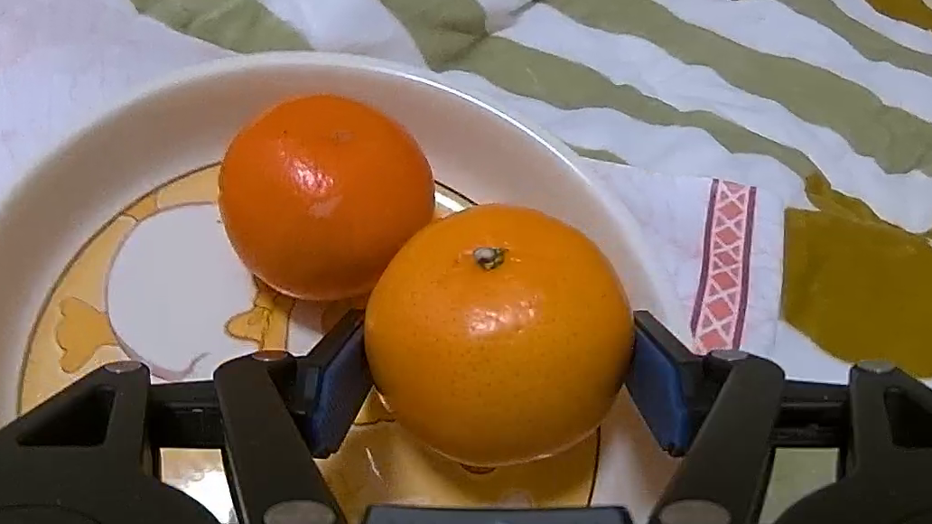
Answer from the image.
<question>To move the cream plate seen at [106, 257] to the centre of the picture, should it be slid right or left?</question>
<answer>Right.</answer>
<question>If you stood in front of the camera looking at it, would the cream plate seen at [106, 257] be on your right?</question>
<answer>Yes.</answer>
